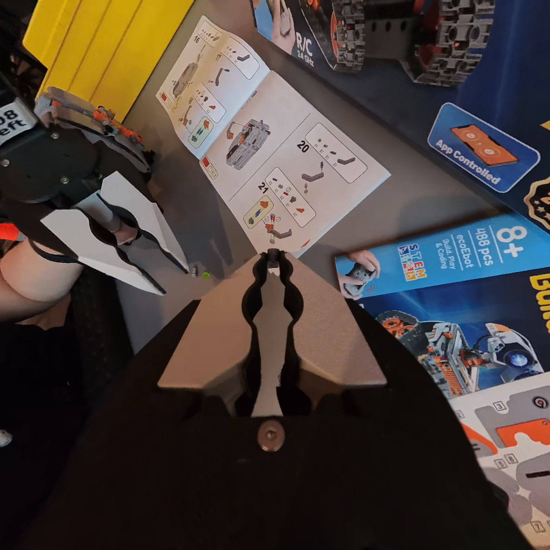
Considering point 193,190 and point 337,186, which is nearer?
point 337,186

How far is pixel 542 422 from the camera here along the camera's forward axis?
12.3 centimetres

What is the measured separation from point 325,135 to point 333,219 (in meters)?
0.079

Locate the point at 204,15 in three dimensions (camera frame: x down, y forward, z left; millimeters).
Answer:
(-354, 315, 97)

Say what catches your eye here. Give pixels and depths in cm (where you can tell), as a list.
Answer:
- sticker sheet (512, 440): 12.8 cm
- blue manual (461, 297): 14.5 cm
- small grey pin (194, 272)
- small dark grey beam (273, 256): 14.8 cm
- yellow box (98, 44): 32.0 cm
- open instruction booklet (267, 143): 23.4 cm

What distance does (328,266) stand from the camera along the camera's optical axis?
0.635 feet

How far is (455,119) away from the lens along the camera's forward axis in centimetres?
12.1

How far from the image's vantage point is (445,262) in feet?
0.491

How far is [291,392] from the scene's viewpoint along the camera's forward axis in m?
0.197

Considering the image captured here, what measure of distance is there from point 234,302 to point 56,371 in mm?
416

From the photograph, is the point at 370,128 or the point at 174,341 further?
the point at 370,128

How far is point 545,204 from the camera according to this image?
0.109m

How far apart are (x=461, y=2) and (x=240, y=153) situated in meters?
0.192

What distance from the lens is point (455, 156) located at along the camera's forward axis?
0.133 metres

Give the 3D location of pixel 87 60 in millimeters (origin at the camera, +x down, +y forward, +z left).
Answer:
(-304, 327, 266)

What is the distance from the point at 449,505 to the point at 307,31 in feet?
0.864

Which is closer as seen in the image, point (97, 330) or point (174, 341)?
point (174, 341)

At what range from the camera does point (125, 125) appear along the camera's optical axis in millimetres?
402
